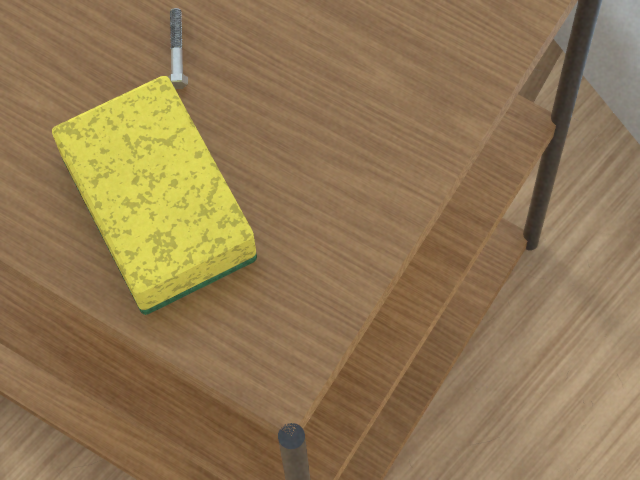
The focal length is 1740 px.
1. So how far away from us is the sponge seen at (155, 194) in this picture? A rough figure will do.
About 816 mm.
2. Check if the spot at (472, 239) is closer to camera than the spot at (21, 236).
No.
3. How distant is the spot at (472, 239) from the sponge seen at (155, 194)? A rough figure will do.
About 293 mm.
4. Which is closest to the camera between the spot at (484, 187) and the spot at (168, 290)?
The spot at (168, 290).
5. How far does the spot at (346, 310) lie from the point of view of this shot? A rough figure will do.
About 829 mm.
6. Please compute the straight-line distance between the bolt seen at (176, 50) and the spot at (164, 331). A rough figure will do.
About 145 mm.
